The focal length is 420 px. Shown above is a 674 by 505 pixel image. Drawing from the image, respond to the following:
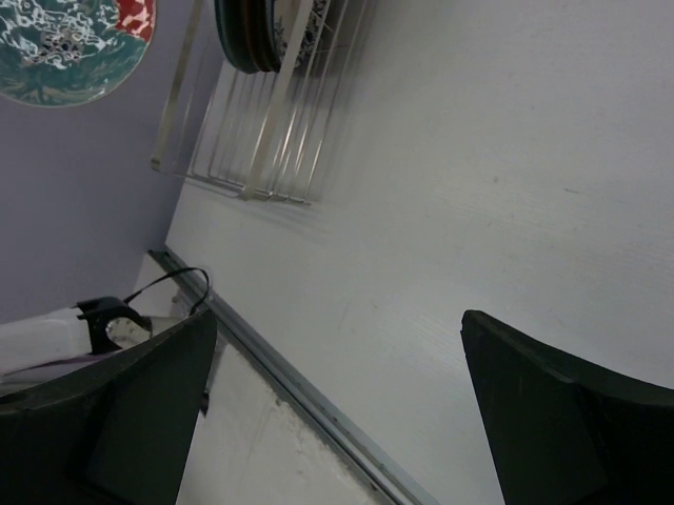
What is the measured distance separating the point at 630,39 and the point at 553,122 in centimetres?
7.1

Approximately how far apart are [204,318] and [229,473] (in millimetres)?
489

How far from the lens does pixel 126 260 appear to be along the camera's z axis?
0.866 meters

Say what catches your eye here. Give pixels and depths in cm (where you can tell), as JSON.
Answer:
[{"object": "black cable", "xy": [166, 276]}, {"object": "held plate", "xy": [74, 47], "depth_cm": 39.2}, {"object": "rack", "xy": [263, 126], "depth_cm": 41.9}]

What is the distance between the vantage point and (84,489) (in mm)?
74

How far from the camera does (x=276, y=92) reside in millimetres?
418

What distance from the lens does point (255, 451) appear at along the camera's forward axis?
507 mm

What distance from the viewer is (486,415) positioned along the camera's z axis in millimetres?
125

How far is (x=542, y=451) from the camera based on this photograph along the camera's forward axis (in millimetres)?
90

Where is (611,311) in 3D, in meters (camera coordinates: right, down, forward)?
(0.180, 0.038, 0.274)

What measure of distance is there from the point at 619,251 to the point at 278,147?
0.443 m

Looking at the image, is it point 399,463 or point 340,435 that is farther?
point 340,435

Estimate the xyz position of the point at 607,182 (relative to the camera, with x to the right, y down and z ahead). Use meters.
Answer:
(0.187, -0.052, 0.290)

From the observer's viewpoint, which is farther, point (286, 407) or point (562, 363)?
point (286, 407)

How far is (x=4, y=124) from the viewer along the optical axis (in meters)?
0.670

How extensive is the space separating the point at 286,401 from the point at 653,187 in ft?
1.331

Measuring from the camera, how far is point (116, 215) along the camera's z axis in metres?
0.821

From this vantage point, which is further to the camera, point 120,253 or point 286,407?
point 120,253
